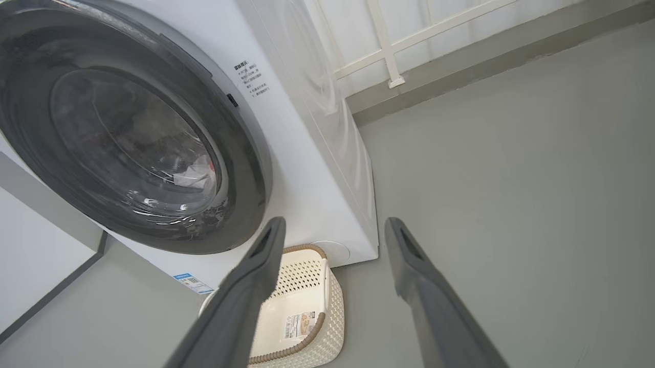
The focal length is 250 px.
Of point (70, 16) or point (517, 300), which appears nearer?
point (70, 16)

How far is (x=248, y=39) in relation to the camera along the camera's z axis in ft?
1.071

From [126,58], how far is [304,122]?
255mm

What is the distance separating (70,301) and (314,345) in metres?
1.772

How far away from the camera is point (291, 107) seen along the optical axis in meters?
0.384

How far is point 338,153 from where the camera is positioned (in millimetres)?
548

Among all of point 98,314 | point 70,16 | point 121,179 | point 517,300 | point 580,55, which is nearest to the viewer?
point 70,16

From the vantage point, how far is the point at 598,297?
0.395m

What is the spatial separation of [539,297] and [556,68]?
93.9cm

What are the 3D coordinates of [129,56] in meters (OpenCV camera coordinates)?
(-0.263, -0.200, 0.319)

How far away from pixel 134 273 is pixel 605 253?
1692 mm

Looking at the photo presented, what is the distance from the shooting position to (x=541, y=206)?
55.4 cm

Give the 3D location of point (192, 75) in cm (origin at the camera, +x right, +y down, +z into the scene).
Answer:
(-17.8, -17.3, 32.5)

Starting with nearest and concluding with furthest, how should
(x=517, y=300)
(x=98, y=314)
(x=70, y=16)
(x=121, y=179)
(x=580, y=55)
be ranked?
(x=70, y=16) < (x=517, y=300) < (x=121, y=179) < (x=580, y=55) < (x=98, y=314)

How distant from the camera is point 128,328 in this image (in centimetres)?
93.8

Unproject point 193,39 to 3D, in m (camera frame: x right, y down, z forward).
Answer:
(-0.183, -0.228, 0.331)

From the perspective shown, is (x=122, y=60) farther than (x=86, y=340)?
No

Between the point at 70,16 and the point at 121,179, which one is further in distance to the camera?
the point at 121,179

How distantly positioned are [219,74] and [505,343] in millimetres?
631

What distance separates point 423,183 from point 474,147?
0.679ft

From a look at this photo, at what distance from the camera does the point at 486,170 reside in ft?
2.307

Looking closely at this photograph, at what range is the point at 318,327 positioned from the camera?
0.433m

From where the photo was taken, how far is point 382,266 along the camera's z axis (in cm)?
63.8
